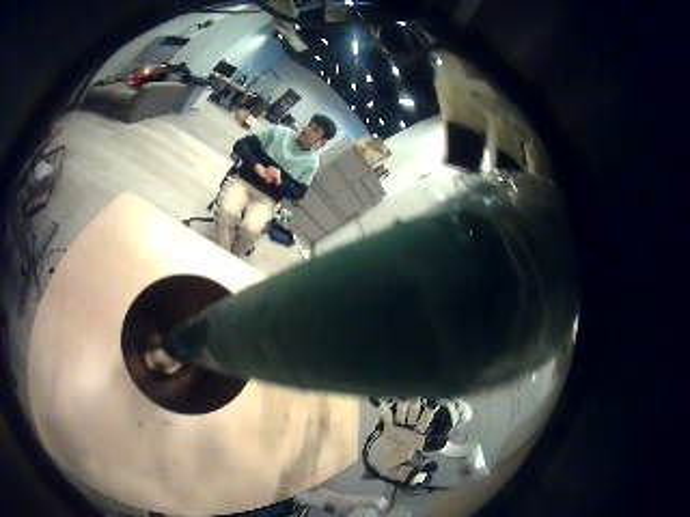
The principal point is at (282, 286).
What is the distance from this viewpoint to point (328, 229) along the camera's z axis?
2.298 m

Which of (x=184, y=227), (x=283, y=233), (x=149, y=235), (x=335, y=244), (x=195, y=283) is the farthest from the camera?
(x=335, y=244)

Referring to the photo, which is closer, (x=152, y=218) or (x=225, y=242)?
(x=152, y=218)

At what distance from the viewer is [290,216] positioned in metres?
2.040

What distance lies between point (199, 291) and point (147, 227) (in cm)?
36.9

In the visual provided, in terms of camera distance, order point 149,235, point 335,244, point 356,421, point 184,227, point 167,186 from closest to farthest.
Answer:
point 149,235 → point 184,227 → point 356,421 → point 167,186 → point 335,244

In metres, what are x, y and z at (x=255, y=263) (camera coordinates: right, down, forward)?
(-0.281, -0.220, 1.523)

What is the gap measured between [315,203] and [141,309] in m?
2.254

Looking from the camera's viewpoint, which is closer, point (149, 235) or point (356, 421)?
point (149, 235)

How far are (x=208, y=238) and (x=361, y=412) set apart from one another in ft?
6.171

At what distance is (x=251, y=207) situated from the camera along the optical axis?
102.7 cm

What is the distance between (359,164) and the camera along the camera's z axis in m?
1.479

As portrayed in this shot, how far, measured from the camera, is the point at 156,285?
0.097 metres

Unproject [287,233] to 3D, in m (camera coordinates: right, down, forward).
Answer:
(0.041, -0.709, 2.088)

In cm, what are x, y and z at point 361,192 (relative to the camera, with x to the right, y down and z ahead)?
(97.6, -120.7, 176.5)

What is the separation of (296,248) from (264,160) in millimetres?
1412

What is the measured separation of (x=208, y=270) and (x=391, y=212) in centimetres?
208.6

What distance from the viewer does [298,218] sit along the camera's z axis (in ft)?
7.202

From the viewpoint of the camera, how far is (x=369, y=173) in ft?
5.043

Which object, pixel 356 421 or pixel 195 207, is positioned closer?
pixel 356 421

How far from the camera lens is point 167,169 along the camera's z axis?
42.81 inches

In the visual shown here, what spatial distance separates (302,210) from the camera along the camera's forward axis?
2.075m

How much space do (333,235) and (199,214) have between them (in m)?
1.807
